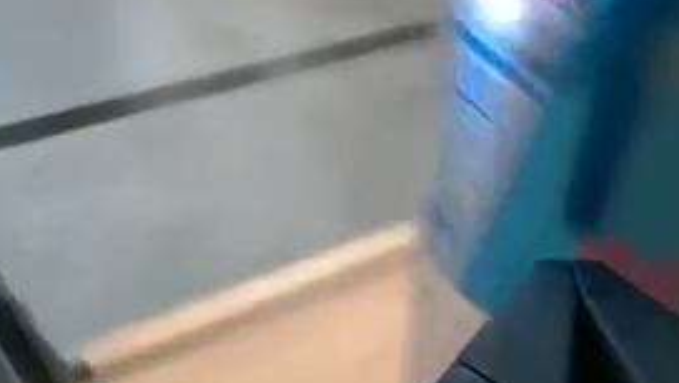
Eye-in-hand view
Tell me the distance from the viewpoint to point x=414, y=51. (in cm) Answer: ~199.9 cm
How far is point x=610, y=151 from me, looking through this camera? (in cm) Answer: ~10.5 cm
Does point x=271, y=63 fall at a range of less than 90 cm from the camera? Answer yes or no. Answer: no
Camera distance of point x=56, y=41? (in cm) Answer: ~199.5 cm
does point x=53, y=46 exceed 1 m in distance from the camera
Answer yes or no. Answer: yes
